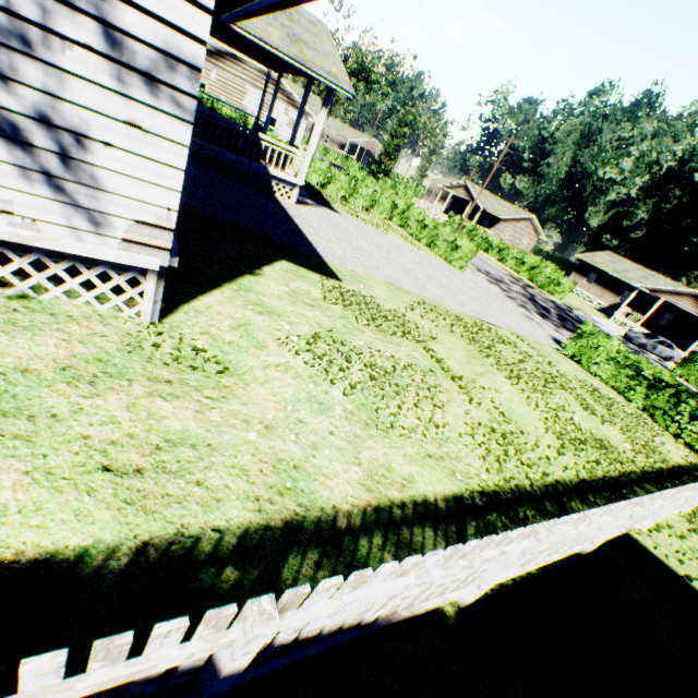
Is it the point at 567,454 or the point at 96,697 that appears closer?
the point at 96,697

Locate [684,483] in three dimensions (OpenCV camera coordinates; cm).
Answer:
(944, 379, 983)

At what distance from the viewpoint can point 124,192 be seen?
373 cm

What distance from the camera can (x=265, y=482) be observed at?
3.53 m

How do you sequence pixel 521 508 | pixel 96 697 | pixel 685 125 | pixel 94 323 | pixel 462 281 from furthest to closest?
pixel 685 125, pixel 462 281, pixel 521 508, pixel 94 323, pixel 96 697

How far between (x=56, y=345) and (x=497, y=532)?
552cm

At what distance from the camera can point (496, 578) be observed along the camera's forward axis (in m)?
3.13

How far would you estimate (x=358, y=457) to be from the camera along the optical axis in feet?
14.8

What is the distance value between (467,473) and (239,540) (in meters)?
3.59

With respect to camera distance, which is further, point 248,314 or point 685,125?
point 685,125

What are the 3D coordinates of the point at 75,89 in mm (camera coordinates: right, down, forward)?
(-2449, -2322, 3129)

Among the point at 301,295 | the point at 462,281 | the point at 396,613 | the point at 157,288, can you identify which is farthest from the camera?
the point at 462,281

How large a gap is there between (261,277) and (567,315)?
1222 inches

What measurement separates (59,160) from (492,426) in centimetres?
731

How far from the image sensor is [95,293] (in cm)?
430

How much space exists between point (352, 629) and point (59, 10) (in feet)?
17.6

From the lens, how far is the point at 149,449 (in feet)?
10.7

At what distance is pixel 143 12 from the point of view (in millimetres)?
3002

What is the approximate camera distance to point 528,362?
10516mm

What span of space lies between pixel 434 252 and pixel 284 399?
24915mm

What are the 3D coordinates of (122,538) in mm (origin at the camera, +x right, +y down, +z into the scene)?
(-1683, 1407, 2596)

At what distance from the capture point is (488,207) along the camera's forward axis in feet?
168

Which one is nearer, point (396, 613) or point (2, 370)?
point (396, 613)
